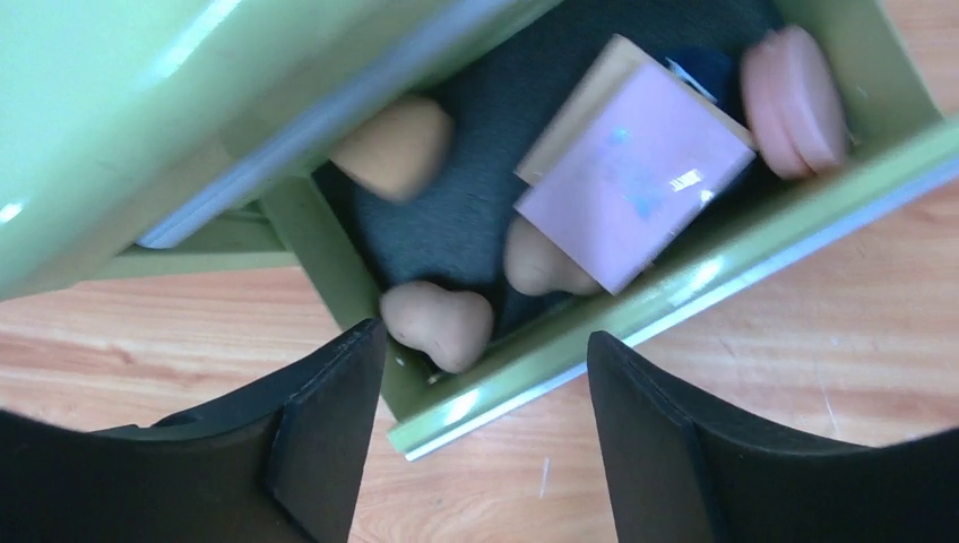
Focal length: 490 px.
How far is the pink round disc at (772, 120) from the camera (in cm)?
18.6
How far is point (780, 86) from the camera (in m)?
0.17
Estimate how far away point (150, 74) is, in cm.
9.2
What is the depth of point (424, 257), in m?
0.25
